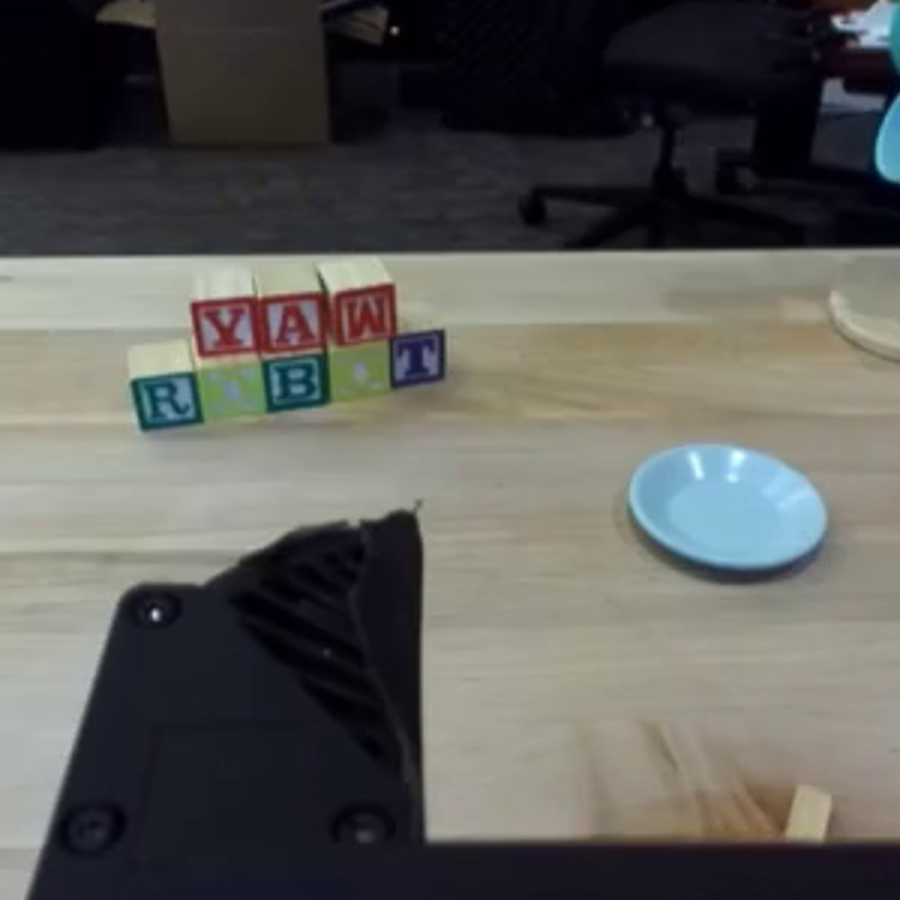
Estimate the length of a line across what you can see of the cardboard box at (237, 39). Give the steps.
Actual span ≈ 45.3 cm
Edges: (157, 39), (322, 39)
Apparent span = 322 - 157 = 165 px
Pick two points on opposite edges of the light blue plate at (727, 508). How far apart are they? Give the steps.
Actual span ≈ 7.9 cm
Edges: (631, 507), (823, 507)
Apparent span = 823 - 631 = 192 px
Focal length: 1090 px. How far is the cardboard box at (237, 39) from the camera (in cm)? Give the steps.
Distance from the camera = focal length × actual span / apparent span = 1090 × 45.3 / 165 = 299.3 cm
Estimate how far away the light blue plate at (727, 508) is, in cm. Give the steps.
Distance from the camera = focal length × actual span / apparent span = 1090 × 7.9 / 192 = 44.8 cm
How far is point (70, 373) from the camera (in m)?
0.556
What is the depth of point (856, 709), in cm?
37.8
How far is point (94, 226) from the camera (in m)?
2.773
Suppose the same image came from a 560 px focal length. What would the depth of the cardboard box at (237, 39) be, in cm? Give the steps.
Distance from the camera = focal length × actual span / apparent span = 560 × 45.3 / 165 = 153.7 cm
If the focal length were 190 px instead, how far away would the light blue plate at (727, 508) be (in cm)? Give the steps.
Distance from the camera = focal length × actual span / apparent span = 190 × 7.9 / 192 = 7.8 cm
